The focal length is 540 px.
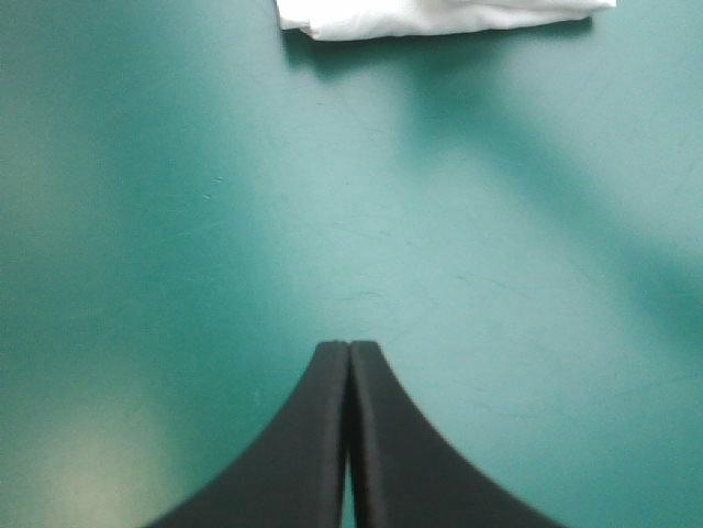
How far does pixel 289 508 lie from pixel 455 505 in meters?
0.02

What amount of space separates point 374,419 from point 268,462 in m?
0.02

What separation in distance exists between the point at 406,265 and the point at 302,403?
9.26 inches

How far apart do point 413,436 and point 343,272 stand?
238 millimetres

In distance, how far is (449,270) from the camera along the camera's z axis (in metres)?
0.32

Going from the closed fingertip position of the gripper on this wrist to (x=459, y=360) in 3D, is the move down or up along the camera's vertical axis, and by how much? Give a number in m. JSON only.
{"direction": "down", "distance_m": 0.038}

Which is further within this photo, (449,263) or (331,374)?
(449,263)

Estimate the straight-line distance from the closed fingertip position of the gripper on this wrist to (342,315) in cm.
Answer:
19.1

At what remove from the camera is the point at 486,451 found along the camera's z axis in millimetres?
298

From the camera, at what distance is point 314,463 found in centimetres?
7.2

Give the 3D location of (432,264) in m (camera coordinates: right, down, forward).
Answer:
(0.050, 0.016, 0.321)

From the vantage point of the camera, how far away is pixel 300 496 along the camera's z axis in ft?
0.21

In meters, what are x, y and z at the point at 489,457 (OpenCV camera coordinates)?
(0.077, 0.119, 0.297)

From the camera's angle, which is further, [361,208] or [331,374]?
[361,208]

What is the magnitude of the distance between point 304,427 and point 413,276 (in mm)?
241

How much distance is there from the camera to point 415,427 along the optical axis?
8.2 centimetres

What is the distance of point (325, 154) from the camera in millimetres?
336

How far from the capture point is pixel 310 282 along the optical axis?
31.5 centimetres

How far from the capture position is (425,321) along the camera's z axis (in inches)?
12.30

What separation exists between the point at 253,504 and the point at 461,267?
272 mm

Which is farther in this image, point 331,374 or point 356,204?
point 356,204

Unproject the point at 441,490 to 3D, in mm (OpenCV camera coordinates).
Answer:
(11, 30, 66)

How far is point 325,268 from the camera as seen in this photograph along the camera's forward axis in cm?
31.7

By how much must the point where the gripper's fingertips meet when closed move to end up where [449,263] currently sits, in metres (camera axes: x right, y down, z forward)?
(0.059, -0.016, 0.202)
